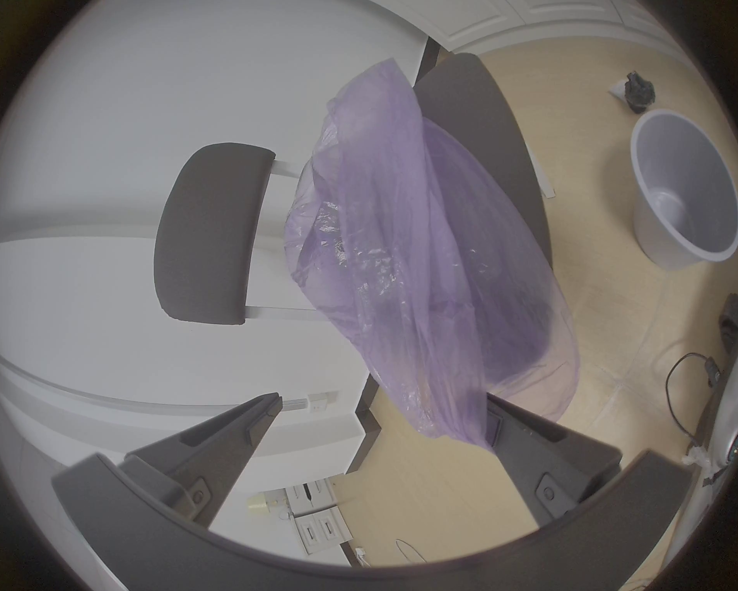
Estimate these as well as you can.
which is nearer, pixel (221,230) or pixel (267,302) Answer: Pixel (221,230)
how far away is pixel (221,230) from pixel (202,384)
(Unit: cm) A rough figure will do. Answer: 59 cm
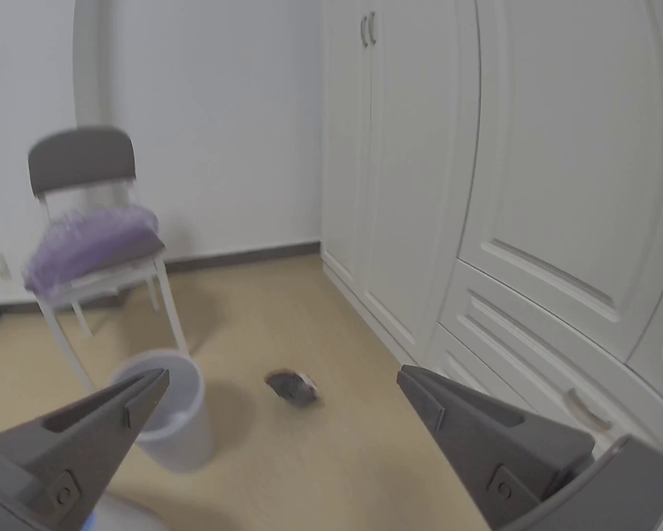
which is nearer, pixel (384,454) or pixel (160,64) Answer: Pixel (384,454)
how far away is pixel (84,327) from pixel (160,64)
(Unit: cm) A rough figure will do. Answer: 125 cm
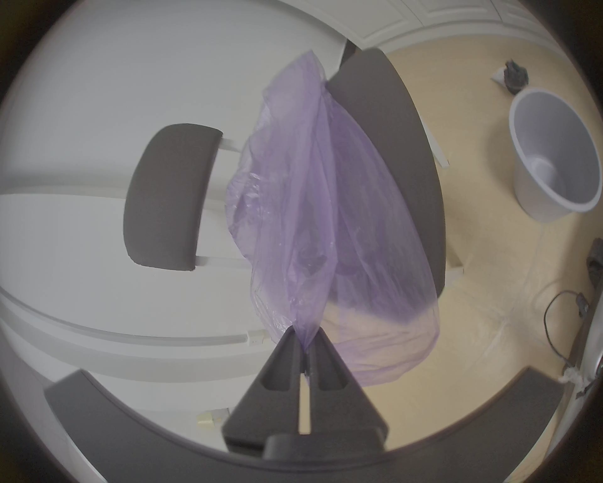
which is nearer, pixel (256,335) or pixel (190,256) Answer: Pixel (190,256)
how far away is pixel (256,335) from pixel (207,157)
(Unit: cm) A rough figure will do. Answer: 81 cm
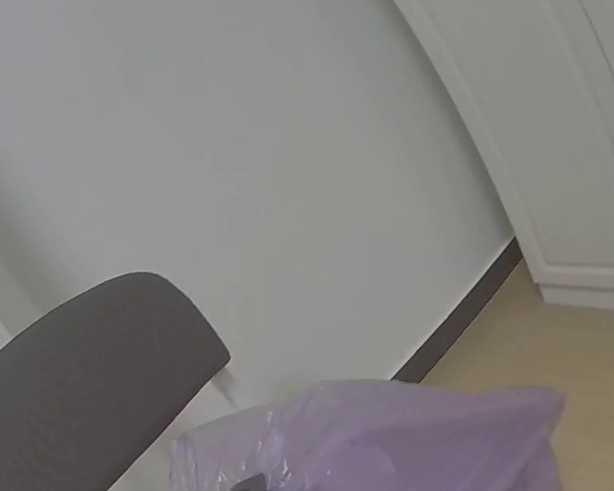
which is nearer, pixel (499,17) or pixel (597,231) Answer: Pixel (499,17)
how far away is pixel (50,332) from pixel (566,470)
(Unit: cm) A rough figure will do. Answer: 95 cm
